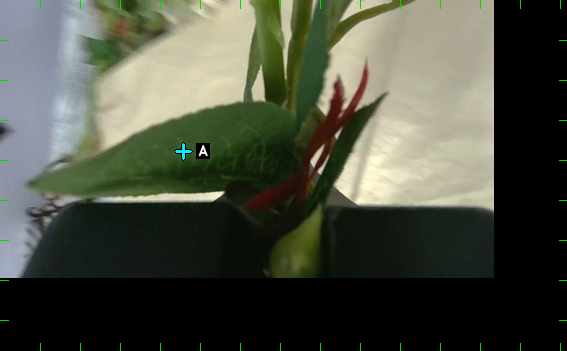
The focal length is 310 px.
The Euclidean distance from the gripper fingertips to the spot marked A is 7.7 cm.
